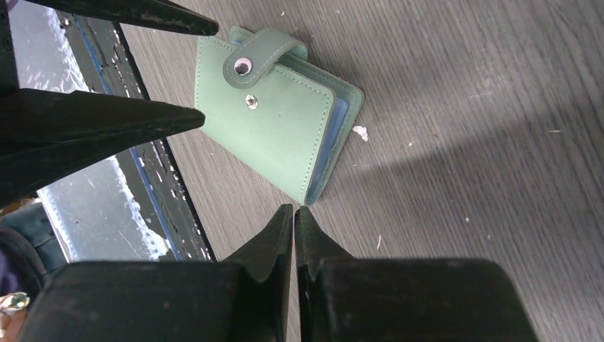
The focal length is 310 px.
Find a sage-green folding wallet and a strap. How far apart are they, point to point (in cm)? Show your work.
Sage-green folding wallet: pixel (280, 107), depth ~ 16.7 cm
Strap: pixel (254, 57), depth ~ 15.8 cm
Gap in the image plane ~ 2.7 cm
Depth gap = 16.7 - 15.8 = 0.9 cm
Distance = sqrt(gap in the image plane**2 + depth gap**2) = sqrt(2.7**2 + 0.9**2) = 2.8 cm
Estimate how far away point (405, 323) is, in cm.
3.0
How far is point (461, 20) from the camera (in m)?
0.126
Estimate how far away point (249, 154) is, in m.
0.196
